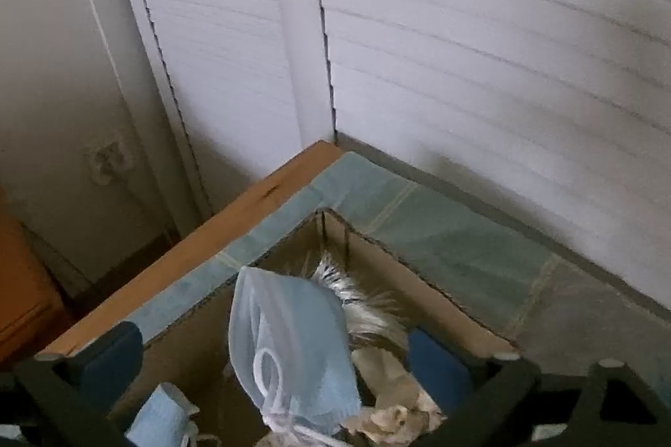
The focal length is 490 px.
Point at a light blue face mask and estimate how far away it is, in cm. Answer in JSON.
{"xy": [287, 328], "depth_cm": 21.3}
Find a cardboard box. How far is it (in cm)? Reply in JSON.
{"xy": [186, 354], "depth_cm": 24.7}
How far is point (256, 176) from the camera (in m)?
0.754
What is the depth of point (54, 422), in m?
0.069
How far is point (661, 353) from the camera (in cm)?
22.7
